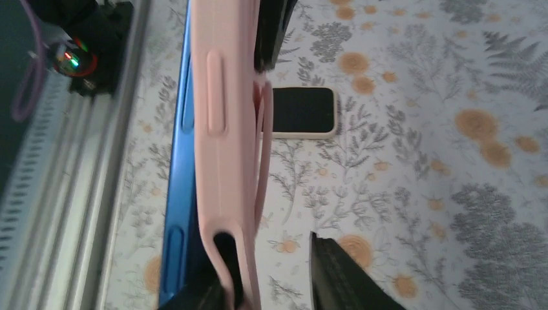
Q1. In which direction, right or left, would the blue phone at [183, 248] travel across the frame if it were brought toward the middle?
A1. right

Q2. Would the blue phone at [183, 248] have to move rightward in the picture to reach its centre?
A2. yes

